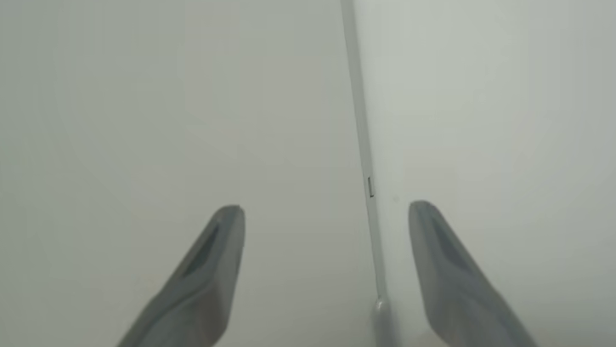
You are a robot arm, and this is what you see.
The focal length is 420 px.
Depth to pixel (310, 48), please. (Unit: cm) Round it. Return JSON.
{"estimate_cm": 58}

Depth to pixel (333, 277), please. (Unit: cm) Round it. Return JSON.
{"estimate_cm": 65}

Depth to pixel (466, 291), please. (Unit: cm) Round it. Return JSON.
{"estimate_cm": 7}

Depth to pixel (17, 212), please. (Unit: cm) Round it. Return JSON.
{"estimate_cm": 36}

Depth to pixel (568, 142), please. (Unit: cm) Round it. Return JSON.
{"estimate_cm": 51}

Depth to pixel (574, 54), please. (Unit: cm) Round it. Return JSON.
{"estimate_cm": 48}

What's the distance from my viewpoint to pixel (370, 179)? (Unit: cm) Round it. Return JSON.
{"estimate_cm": 71}

